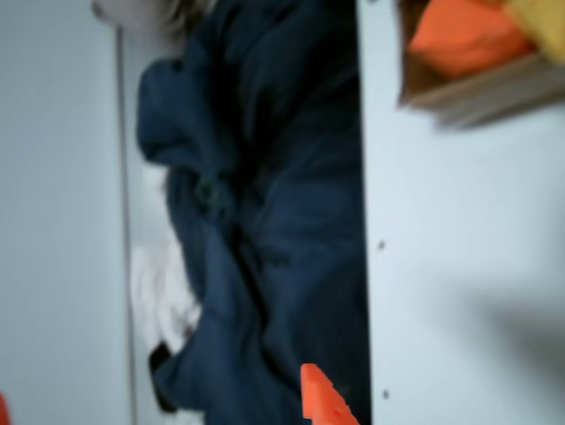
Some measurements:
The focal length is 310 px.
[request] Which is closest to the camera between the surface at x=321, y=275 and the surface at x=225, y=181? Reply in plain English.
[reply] That's the surface at x=321, y=275.
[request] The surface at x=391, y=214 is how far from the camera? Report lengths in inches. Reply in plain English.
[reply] Approximately 11.9 in.
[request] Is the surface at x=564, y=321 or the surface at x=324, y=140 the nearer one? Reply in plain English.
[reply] The surface at x=564, y=321 is closest.
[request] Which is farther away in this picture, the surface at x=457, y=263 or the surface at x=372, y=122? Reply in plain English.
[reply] Probably the surface at x=372, y=122.
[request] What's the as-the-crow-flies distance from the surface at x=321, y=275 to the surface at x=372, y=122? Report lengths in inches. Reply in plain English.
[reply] Straight line: 8.1 in.
